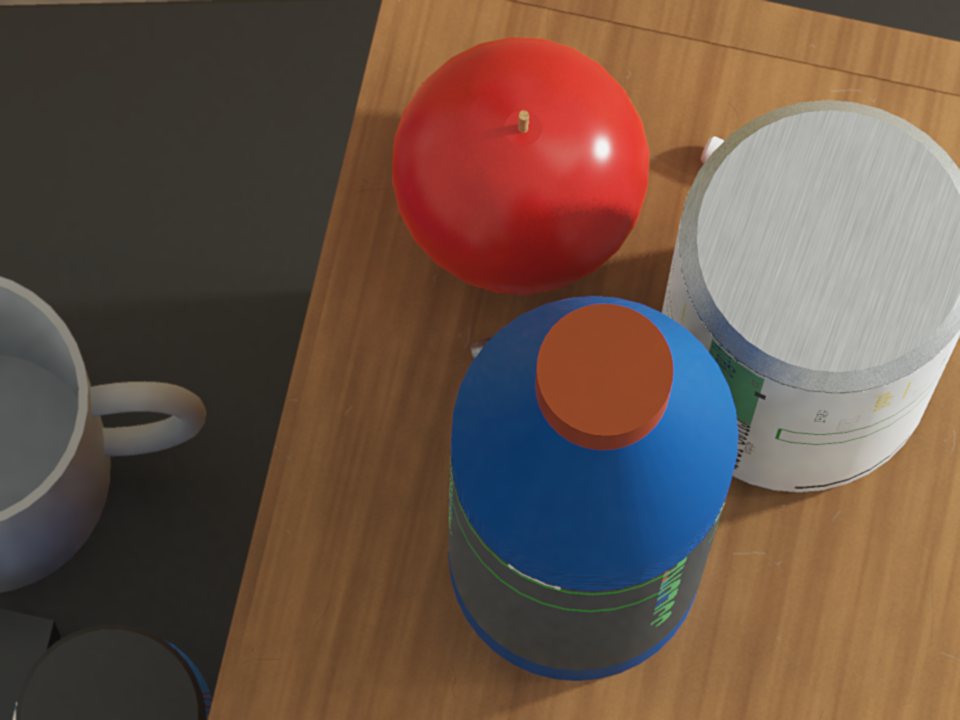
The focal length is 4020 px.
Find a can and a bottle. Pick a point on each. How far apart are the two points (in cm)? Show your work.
Can: pixel (822, 286), depth ≈ 96.5 cm
Bottle: pixel (586, 485), depth ≈ 90.4 cm
Offset in the image plane ≈ 7.4 cm
Depth offset = 96.5 - 90.4 = 6.1 cm
Total distance = √(offset in the image plane² + depth offset²) = √(7.4² + 6.1²) = 9.6 cm
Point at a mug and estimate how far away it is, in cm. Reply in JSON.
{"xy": [47, 430], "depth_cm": 142.0}
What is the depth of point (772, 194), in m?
0.971
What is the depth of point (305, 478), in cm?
106.4
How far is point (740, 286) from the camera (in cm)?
96.5
